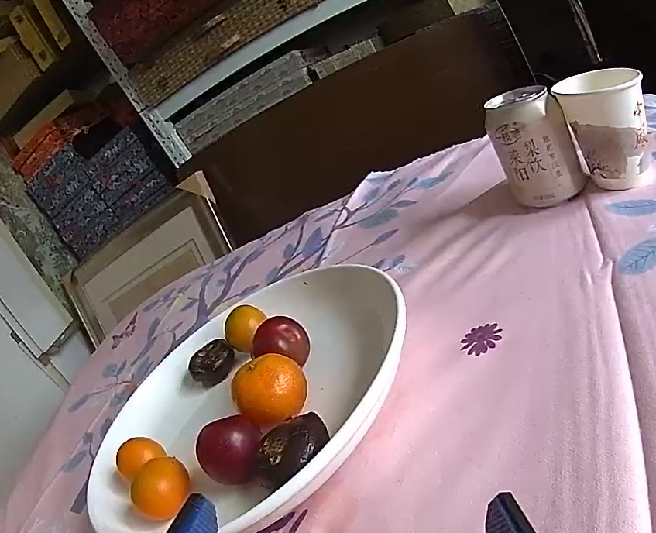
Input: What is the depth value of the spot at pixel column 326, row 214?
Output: Somewhere near 57.1 cm.
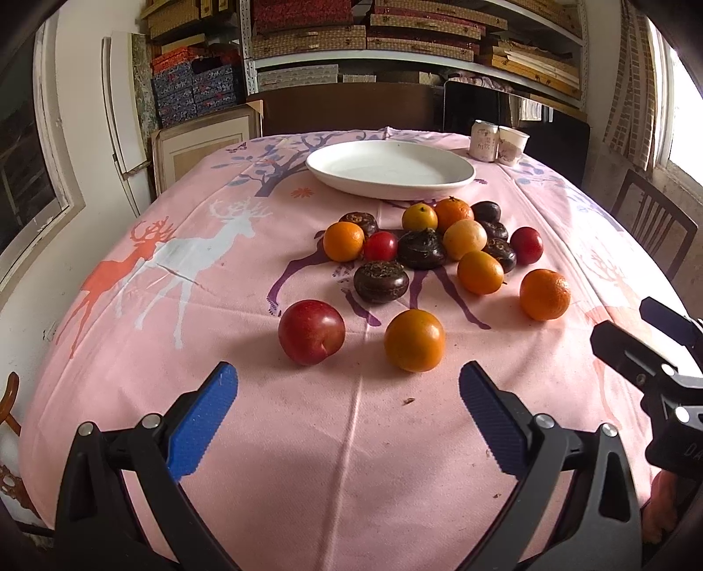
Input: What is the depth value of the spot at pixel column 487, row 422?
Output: Somewhere near 8.0 cm.
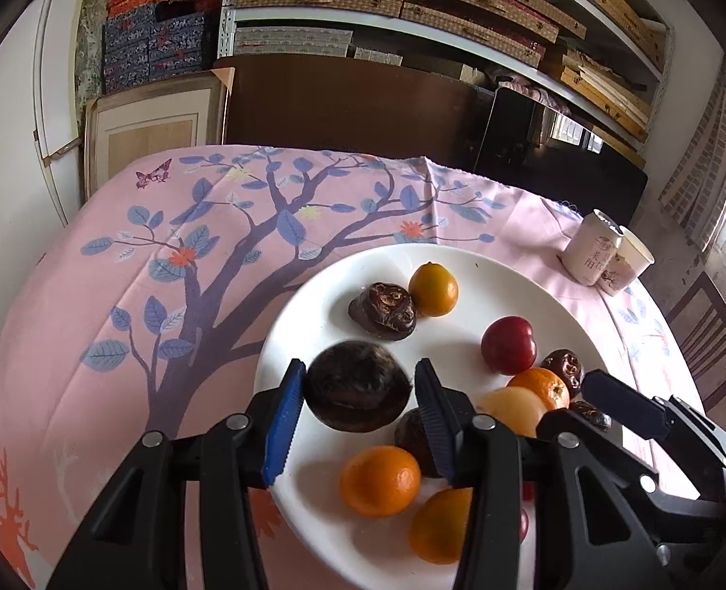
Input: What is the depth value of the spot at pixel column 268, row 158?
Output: Somewhere near 35.4 cm.
